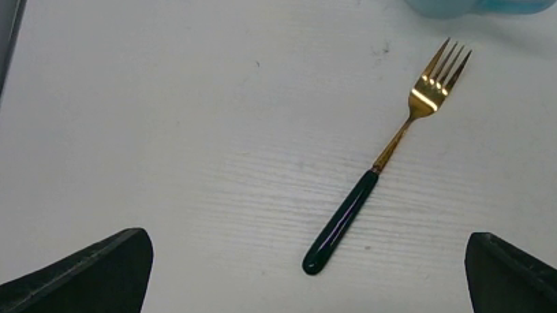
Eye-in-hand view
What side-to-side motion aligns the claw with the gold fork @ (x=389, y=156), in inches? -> 1.9 in right
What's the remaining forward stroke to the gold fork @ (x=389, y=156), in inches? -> 6.7 in
